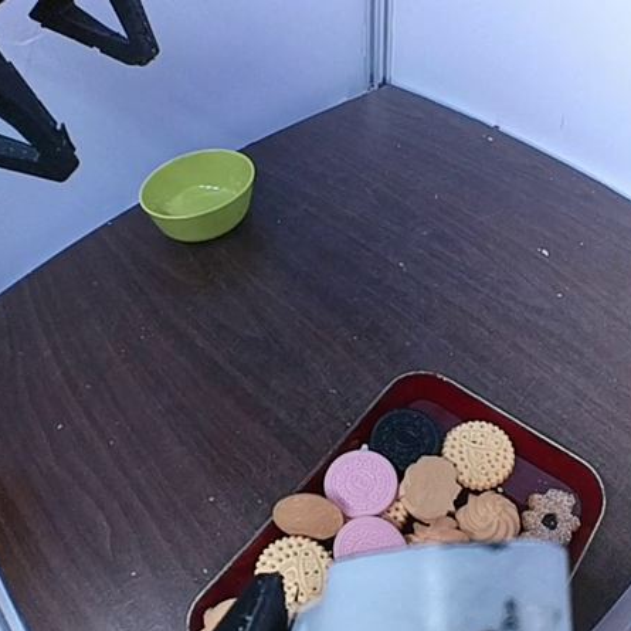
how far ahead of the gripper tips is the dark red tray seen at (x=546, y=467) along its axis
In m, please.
0.177
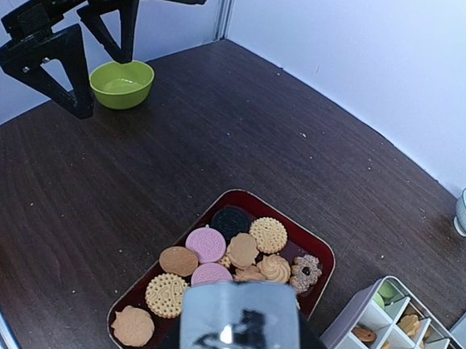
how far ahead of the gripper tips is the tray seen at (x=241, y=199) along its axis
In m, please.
0.241
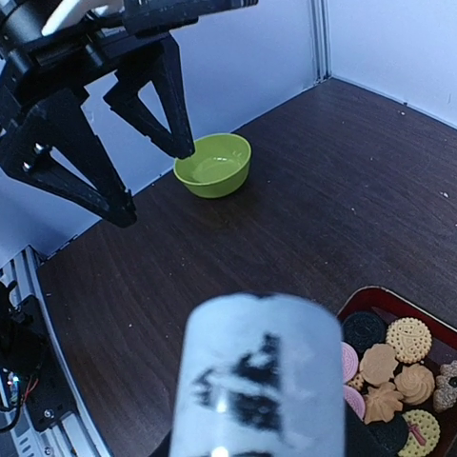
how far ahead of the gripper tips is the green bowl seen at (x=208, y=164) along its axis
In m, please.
0.425
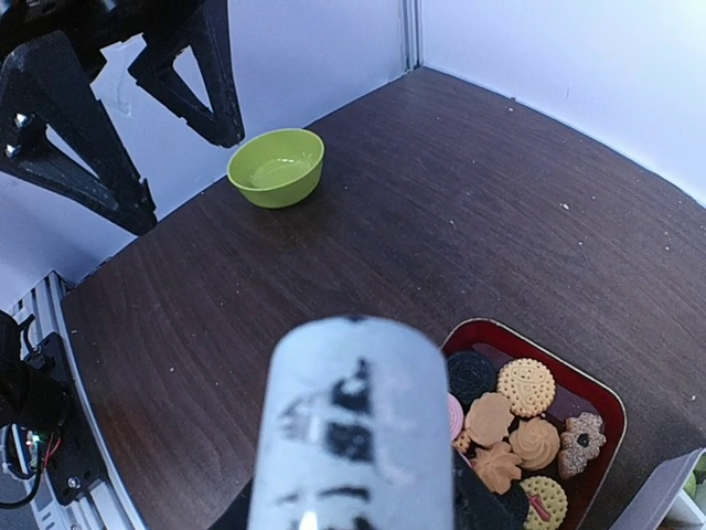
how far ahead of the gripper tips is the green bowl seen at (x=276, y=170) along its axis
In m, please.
0.392
